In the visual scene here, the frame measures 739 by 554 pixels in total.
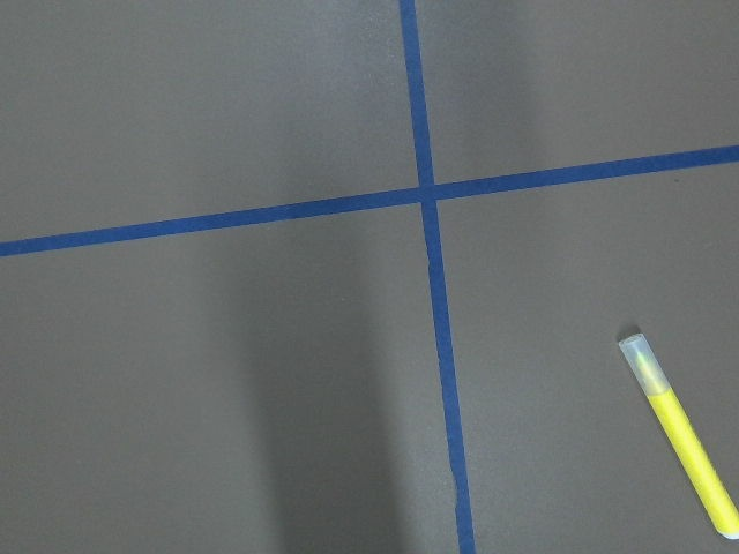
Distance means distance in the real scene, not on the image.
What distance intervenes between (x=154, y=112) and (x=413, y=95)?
0.178 meters

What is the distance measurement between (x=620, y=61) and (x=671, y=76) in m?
0.032

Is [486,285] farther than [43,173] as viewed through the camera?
No

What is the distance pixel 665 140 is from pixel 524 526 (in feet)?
0.854

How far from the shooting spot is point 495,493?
346mm

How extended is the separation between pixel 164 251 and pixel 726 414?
1.244 ft

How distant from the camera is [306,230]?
356mm

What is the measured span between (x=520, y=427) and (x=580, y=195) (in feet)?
0.501

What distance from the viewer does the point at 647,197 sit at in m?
0.330

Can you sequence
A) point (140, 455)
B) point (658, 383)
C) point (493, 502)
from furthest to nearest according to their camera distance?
1. point (140, 455)
2. point (493, 502)
3. point (658, 383)

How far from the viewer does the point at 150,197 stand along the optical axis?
36.8cm

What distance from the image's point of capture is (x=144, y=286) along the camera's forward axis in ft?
1.215

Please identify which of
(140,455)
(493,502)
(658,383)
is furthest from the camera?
(140,455)

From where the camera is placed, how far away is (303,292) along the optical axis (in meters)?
0.357

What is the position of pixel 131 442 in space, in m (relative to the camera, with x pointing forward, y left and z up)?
(0.374, 0.168, -0.118)

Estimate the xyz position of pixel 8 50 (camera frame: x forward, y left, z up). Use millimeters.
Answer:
(378, 258, 161)

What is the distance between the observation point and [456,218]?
34.4 centimetres

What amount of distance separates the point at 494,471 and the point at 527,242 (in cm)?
14.9

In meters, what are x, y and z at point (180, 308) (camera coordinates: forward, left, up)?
(0.368, 0.130, -0.023)

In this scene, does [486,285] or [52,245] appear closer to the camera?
[486,285]

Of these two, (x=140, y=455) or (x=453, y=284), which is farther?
(x=140, y=455)

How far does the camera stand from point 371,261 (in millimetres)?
351

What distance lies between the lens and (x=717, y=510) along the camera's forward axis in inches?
12.68
